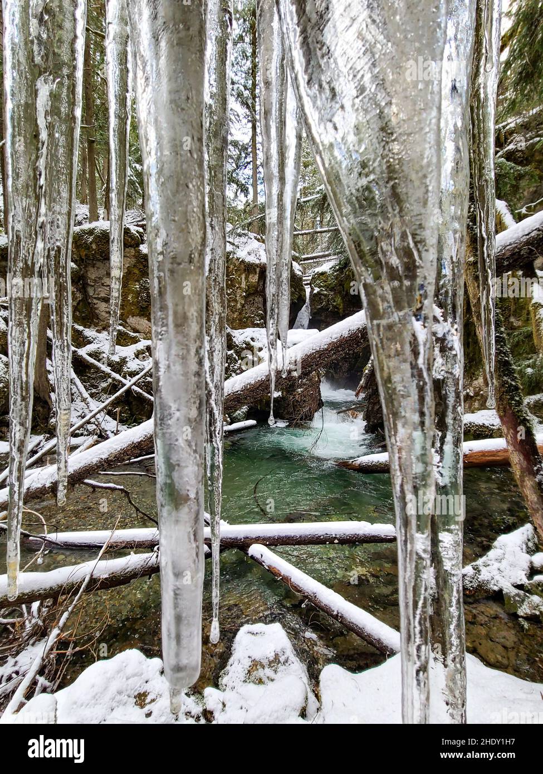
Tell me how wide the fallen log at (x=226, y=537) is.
That'd be about 0.18 meters.
